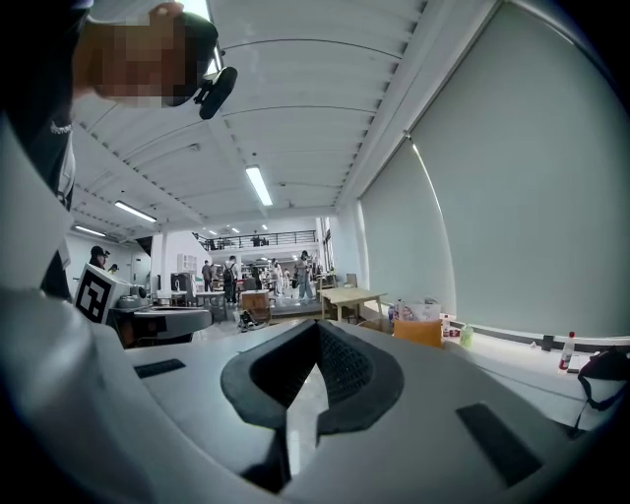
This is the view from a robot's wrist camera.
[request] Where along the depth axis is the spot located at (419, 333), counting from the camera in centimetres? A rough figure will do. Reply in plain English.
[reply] It's roughly 87 centimeters from the lens.
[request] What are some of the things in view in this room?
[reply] People, tables, chairs, bottles, ceiling lights, window blinds, a black-and-white marker
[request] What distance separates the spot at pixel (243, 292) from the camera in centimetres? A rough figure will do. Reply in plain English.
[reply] The spot at pixel (243, 292) sits about 330 centimeters away.
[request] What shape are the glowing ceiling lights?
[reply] Long, thin rectangles
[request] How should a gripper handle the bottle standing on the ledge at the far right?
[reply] Grip it gently around the middle and keep it upright so it doesn't tip or spill.
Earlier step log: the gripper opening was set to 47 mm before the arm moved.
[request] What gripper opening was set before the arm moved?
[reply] The gripper opening was set to 47 mm.
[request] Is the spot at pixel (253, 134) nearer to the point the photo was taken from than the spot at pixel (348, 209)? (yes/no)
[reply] Yes.
